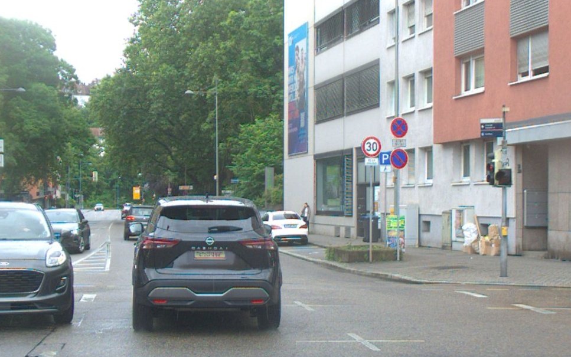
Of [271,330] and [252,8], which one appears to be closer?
[271,330]

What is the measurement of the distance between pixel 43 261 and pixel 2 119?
70305 millimetres

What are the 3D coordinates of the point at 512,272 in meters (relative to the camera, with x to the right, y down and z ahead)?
(5.44, 2.16, 23.07)

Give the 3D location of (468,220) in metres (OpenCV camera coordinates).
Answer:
(6.06, 1.34, 31.95)

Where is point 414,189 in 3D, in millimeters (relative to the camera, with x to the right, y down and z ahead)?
(4971, 389, 37194)

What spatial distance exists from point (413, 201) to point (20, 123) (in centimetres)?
4902

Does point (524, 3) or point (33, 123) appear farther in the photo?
point (33, 123)

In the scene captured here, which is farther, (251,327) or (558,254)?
(558,254)

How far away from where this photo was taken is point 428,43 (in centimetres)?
3600

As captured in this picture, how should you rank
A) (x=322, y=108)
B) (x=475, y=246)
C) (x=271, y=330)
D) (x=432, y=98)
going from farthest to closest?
(x=322, y=108) → (x=432, y=98) → (x=475, y=246) → (x=271, y=330)

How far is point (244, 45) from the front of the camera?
249ft

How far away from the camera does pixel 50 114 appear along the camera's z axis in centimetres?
7842

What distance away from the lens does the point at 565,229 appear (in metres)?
26.8

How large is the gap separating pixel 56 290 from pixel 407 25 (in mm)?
28811

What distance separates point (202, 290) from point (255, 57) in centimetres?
6477

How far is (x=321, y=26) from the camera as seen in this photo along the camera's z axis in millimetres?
50040

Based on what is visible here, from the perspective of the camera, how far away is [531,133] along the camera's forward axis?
27.3 m

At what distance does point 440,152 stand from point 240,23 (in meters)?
43.5

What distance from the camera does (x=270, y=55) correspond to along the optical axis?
3033 inches

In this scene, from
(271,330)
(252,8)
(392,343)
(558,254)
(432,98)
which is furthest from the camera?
(252,8)

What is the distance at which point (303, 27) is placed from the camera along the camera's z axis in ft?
174

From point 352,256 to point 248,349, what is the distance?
729 inches

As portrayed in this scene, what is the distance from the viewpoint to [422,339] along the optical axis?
1068cm
